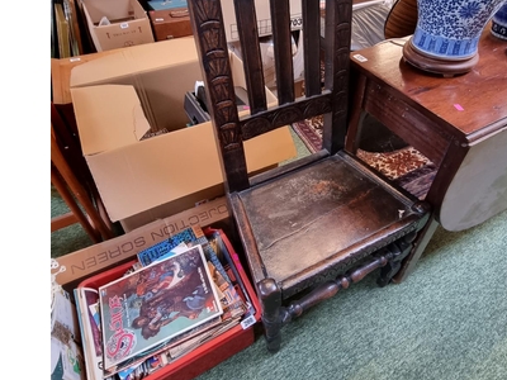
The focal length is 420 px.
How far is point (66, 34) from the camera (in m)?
1.63
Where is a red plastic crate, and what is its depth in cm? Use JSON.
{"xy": [186, 361], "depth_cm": 103.8}
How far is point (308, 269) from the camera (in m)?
0.94
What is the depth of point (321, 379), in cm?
114.1
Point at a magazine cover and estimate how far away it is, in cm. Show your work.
Location: (156, 305)
Edges: (103, 342), (208, 270)
Apparent size = sqrt((208 - 103)^2 + (342 - 270)^2) = 127 px
True size: about 31.6 cm
Distance = focal length * true size / apparent size = 420 * 31.6 / 127 = 104.5 cm
